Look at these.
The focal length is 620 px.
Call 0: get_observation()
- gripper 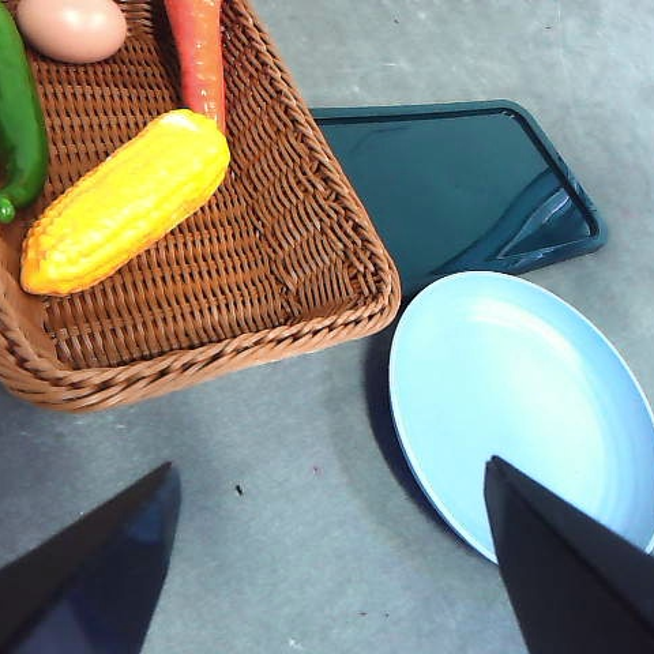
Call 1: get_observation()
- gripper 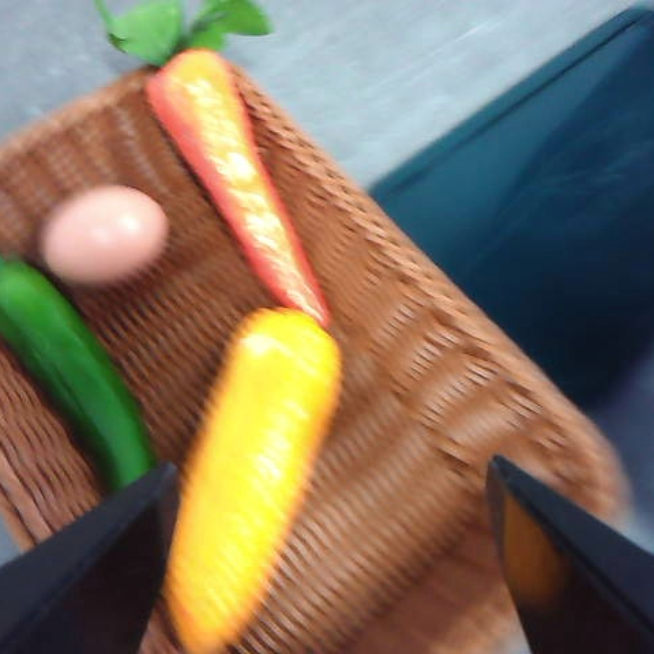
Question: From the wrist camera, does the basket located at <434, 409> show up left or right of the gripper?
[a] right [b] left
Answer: [a] right

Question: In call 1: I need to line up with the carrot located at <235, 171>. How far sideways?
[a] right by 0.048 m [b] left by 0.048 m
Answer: [b] left by 0.048 m

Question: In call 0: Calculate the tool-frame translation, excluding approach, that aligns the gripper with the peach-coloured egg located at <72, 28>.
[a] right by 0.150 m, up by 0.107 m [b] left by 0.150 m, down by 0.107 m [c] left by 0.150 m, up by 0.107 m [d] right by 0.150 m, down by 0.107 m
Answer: [c] left by 0.150 m, up by 0.107 m

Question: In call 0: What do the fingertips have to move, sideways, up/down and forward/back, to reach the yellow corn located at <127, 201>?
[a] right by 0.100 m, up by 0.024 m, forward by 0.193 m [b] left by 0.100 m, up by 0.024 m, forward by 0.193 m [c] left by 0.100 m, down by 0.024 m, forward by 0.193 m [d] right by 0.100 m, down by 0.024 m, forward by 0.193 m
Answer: [b] left by 0.100 m, up by 0.024 m, forward by 0.193 m

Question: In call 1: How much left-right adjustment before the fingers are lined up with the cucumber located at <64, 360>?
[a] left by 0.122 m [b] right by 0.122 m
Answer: [a] left by 0.122 m

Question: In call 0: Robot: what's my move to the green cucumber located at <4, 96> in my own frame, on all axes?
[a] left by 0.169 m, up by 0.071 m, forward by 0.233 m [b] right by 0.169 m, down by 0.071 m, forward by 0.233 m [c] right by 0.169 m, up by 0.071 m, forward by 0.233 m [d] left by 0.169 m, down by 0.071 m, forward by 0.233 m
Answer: [a] left by 0.169 m, up by 0.071 m, forward by 0.233 m

